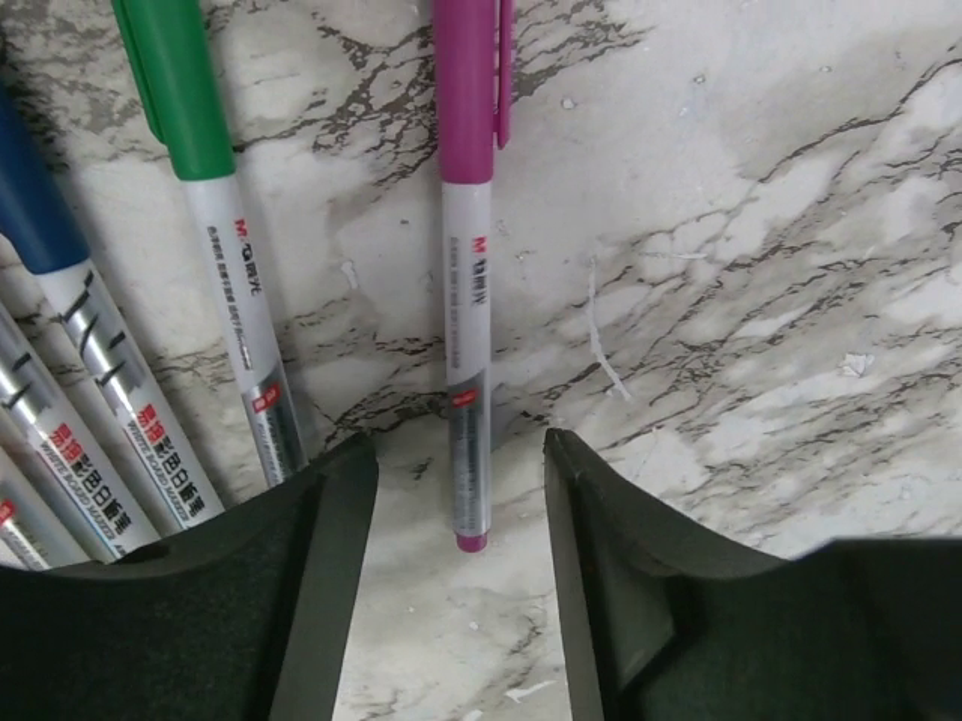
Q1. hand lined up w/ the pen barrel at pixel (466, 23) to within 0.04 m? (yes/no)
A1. No.

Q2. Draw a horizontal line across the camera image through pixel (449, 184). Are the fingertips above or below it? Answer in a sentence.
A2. The fingertips appear below pixel (449, 184) in the camera image.

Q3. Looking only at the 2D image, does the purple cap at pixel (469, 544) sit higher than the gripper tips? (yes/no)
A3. No.

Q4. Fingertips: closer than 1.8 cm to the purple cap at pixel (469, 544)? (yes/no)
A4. No.

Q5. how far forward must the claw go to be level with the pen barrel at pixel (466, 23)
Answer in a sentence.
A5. The fingertips would draw even with the pen barrel at pixel (466, 23) after a forward move of 1.3 in.

